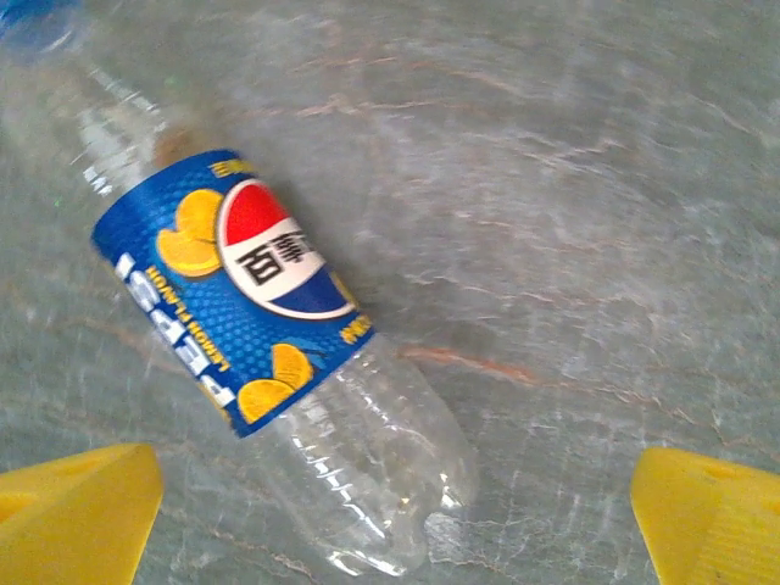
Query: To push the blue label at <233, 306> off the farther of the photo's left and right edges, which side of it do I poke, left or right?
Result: left
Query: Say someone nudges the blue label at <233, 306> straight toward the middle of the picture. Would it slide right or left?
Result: right
